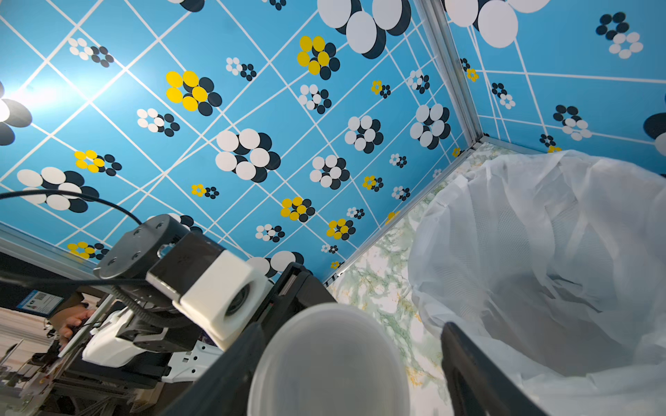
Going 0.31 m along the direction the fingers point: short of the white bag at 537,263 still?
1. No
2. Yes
1. No
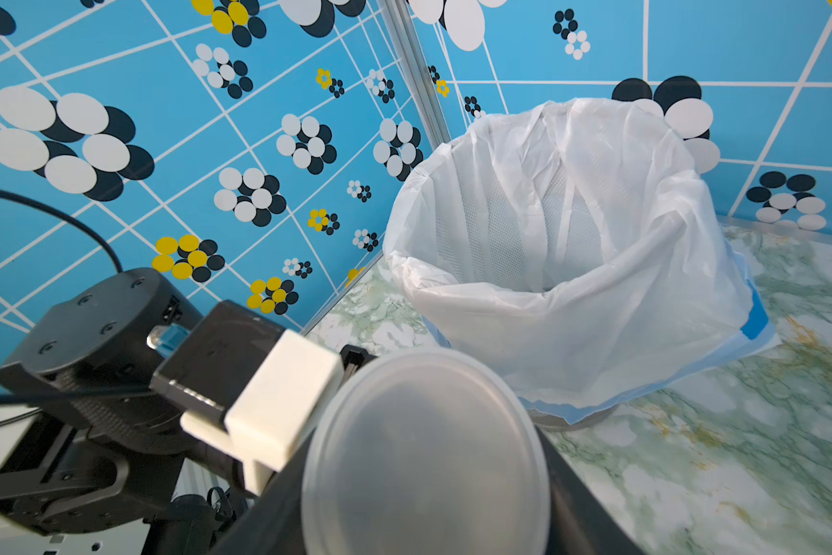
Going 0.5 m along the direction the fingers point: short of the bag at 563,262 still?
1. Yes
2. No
2. No
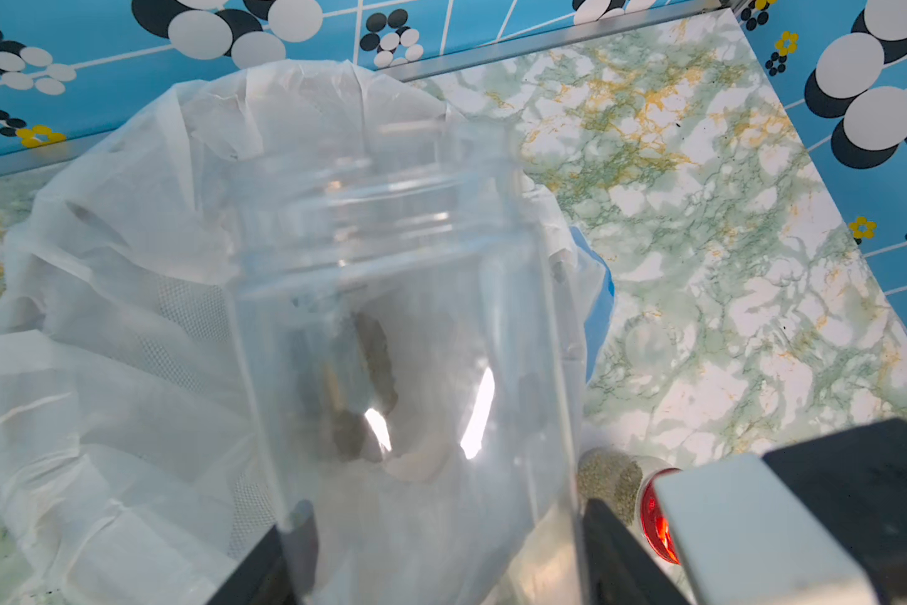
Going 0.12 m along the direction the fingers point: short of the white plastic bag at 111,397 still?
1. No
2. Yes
1. No
